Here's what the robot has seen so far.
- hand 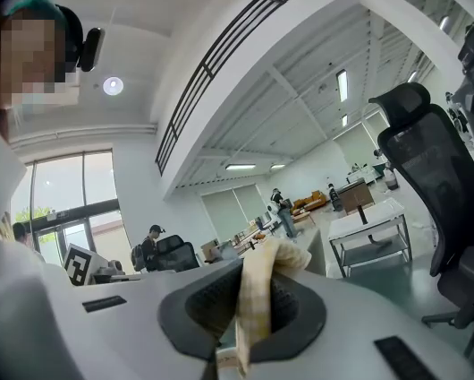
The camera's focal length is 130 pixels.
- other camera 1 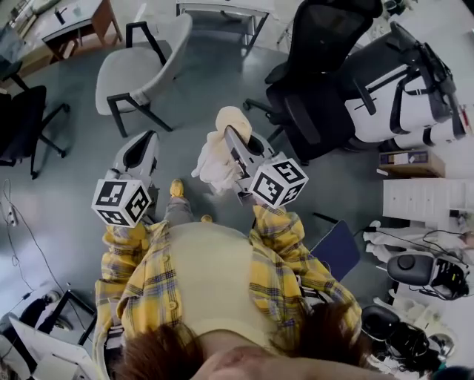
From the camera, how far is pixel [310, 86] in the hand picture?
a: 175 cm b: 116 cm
a
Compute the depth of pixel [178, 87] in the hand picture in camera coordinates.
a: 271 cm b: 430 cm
a
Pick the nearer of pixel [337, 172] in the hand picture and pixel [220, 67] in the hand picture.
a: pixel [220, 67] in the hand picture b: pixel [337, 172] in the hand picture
a
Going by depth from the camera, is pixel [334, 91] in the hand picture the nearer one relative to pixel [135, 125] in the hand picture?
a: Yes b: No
a
